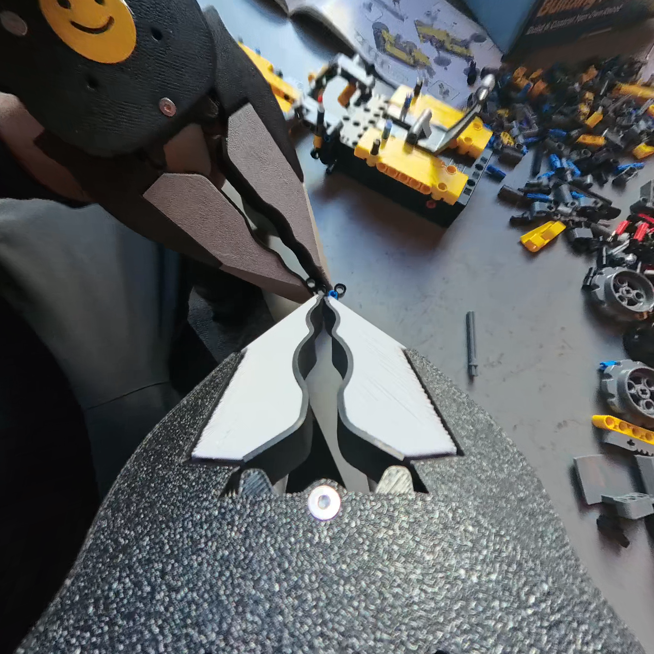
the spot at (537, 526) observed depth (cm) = 5.2
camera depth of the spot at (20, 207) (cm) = 27.2
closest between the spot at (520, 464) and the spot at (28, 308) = spot at (520, 464)
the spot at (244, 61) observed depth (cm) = 12.0
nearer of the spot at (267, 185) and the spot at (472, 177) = spot at (267, 185)
